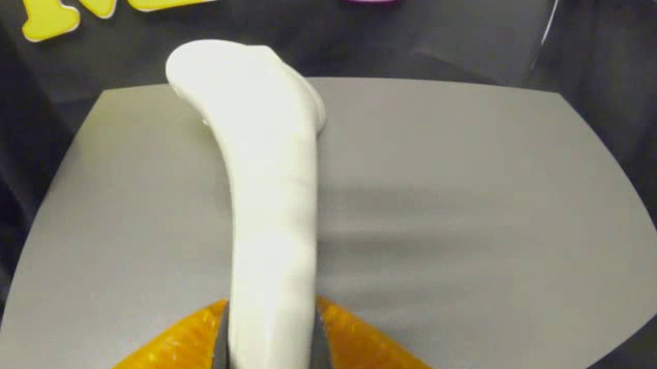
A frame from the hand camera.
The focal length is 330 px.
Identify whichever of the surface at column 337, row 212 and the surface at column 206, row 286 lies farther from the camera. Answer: the surface at column 337, row 212
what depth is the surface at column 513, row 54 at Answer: about 23.4 inches
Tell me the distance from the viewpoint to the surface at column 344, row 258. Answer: about 6.7 inches
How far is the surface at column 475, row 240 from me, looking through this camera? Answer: about 7.3 inches
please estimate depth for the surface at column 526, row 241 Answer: about 7.3 inches
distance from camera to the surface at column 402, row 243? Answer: about 7.1 inches
